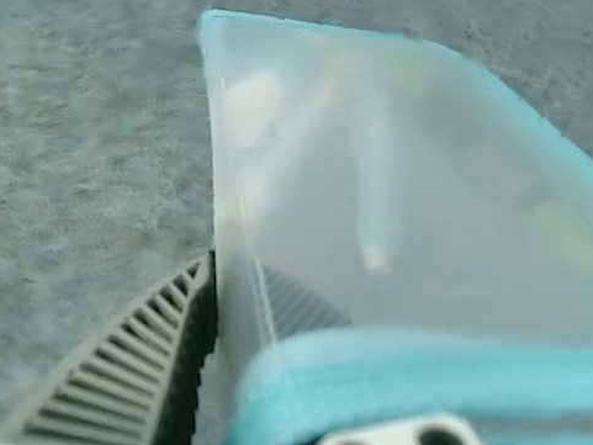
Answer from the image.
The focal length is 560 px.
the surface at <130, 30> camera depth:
28.8 centimetres
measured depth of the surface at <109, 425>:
8.2 centimetres
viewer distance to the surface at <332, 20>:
30.7 centimetres
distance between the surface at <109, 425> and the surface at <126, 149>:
18.6 centimetres
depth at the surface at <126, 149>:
25.0 centimetres
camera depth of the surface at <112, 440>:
8.0 centimetres
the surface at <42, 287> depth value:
21.4 centimetres
